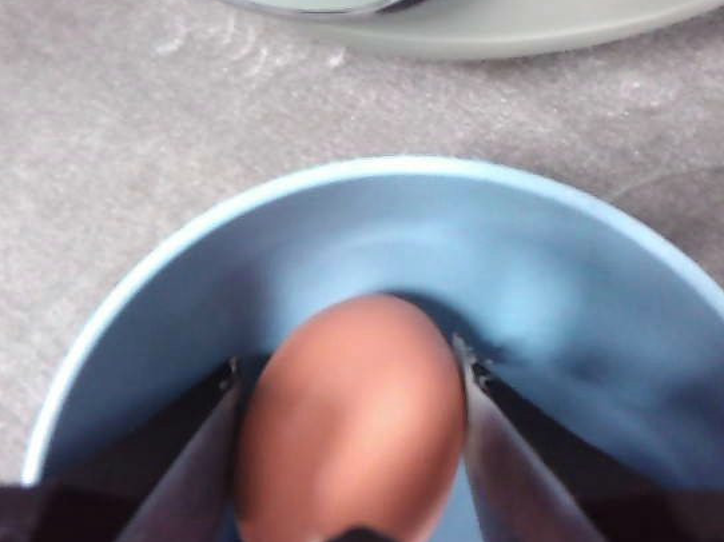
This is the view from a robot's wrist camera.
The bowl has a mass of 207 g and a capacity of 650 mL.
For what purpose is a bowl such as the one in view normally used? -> Holding or serving food
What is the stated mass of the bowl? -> 207 g
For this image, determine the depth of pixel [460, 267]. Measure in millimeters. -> Judging by eye, pixel [460, 267] is 124 mm from the camera.
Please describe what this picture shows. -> A gripper holds a brown egg inside a blue bowl on a grey speckled surface, with part of a pale plate visible at the top.
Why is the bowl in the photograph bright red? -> The bowl is blue, not red.
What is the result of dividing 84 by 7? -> 12
